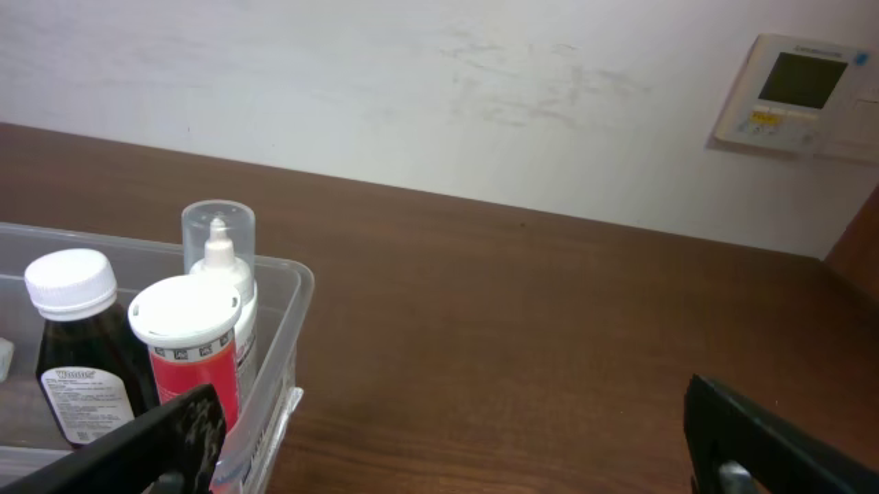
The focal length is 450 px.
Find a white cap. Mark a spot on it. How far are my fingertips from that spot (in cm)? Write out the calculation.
Where the fingertips would meet: pixel (434, 409), depth: about 9.5 cm
White cap: pixel (69, 276), depth: about 18.9 cm
Forward = object depth - fingertip depth = 18.9 - 9.5 = 9.4 cm
Right of the fingertips: about -15.6 cm
Down from the fingertips: about -2.2 cm
Straight-line distance = sqrt(forward^2 + right^2 + down^2) = sqrt(9.4^2 + (-15.6)^2 + (-2.2)^2) = 18.3 cm
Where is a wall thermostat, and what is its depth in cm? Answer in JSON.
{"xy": [798, 81], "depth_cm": 51.1}
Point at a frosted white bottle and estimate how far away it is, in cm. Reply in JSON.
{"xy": [224, 266], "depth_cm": 20.2}
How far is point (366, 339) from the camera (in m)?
0.351
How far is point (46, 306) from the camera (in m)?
0.187
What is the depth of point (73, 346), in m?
0.199
